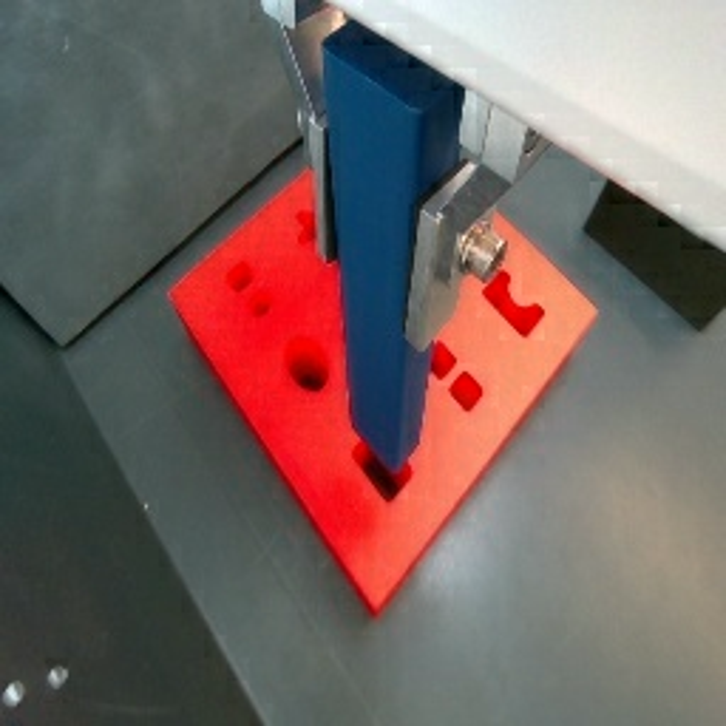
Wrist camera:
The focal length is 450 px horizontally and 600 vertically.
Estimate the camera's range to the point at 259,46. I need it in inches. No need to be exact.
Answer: 16 inches.
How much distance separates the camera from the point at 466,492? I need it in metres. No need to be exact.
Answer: 0.28 metres.
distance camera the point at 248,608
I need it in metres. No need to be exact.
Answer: 0.30 metres.
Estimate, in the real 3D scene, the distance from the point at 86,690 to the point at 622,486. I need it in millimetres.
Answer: 346 millimetres.
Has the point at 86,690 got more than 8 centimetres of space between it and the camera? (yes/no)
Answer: Yes.
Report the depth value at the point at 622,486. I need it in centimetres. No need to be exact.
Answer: 33 centimetres.
